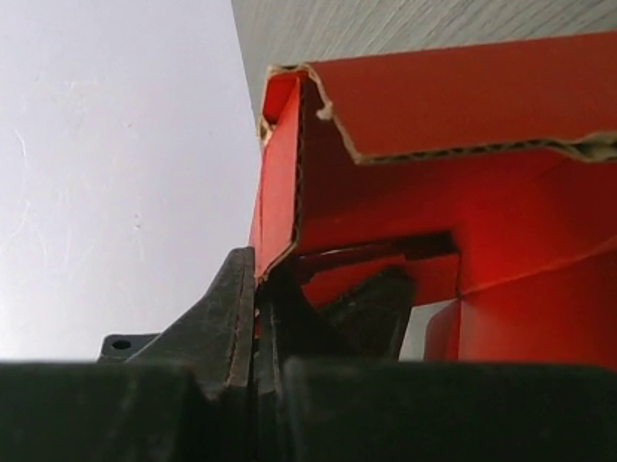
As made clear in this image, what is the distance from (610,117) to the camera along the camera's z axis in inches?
3.09

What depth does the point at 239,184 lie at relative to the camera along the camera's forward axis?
749 mm

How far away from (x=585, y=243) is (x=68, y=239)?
0.688 meters

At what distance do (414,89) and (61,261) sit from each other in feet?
2.360

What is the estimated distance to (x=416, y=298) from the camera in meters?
0.213

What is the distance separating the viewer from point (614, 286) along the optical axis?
0.428 ft

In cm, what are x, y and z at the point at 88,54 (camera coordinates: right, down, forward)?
(-28.4, -22.8, 71.7)

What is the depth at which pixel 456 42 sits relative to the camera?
7.22 inches

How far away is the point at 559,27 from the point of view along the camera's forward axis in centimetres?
13.6

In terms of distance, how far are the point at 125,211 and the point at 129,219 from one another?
0.013 m

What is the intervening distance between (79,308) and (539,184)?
0.678 m

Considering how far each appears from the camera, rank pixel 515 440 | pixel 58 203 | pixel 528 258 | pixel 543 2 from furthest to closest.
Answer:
1. pixel 58 203
2. pixel 528 258
3. pixel 543 2
4. pixel 515 440

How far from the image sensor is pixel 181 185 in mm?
738

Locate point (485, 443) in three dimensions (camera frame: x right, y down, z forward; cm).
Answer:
(1.0, 1.2, 3.3)

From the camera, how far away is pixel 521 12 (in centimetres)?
14.9

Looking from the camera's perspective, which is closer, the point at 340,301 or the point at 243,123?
the point at 340,301

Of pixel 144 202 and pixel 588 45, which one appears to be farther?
pixel 144 202

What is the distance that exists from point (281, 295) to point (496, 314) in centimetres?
9.4

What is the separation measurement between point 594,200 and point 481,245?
0.055m

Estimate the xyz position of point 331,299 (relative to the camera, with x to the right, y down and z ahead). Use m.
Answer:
(0.008, 0.024, 0.208)

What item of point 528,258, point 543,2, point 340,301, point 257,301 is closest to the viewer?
point 257,301

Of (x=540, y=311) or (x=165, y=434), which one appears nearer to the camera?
(x=165, y=434)

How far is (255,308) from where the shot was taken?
4.26 inches
